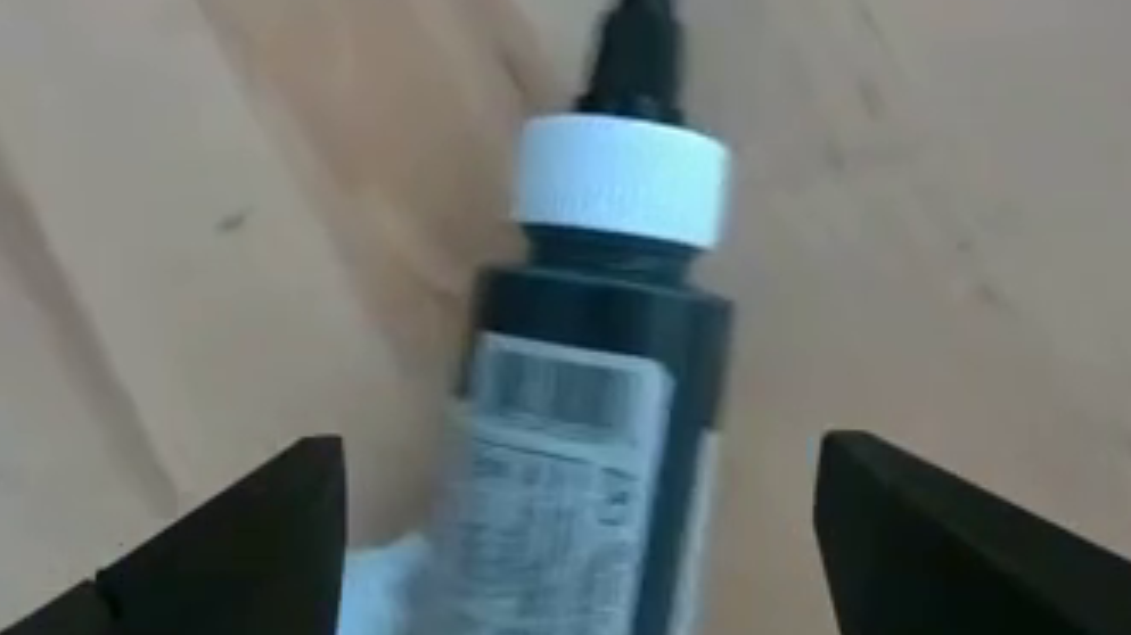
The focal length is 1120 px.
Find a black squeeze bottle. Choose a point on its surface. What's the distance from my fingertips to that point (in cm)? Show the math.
Where the fingertips would meet: pixel (605, 498), depth ~ 10.9 cm
Black squeeze bottle: pixel (568, 568), depth ~ 12.9 cm
Ahead = object depth - fingertip depth = 12.9 - 10.9 = 2.0 cm
Right of the fingertips ~ -0.2 cm
Down from the fingertips ~ 1.2 cm
Distance = sqrt(ahead**2 + right**2 + down**2) = sqrt(2.0**2 + (-0.2)**2 + 1.2**2) = 2.3 cm
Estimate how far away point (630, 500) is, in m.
0.130
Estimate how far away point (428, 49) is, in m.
0.172
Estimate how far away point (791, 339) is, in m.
0.157
